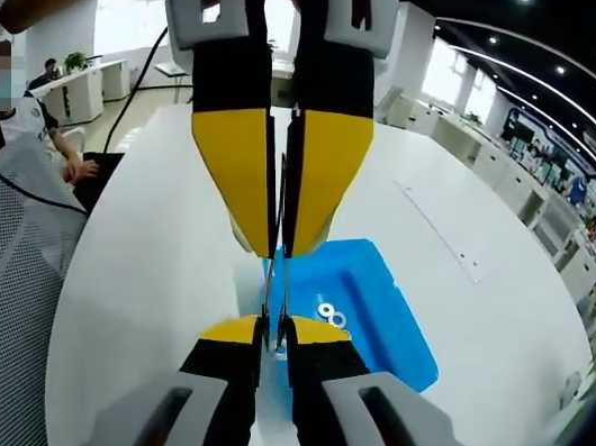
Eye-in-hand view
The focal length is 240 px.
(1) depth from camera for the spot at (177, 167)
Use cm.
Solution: about 37.1 centimetres
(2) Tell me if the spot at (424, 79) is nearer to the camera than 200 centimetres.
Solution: no
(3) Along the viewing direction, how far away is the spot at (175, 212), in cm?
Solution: about 29.2 centimetres
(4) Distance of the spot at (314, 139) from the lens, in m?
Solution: about 0.062 metres
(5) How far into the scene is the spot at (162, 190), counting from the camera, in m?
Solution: about 0.319 metres
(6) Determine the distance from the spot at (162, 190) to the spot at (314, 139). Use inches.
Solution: about 13.1 inches
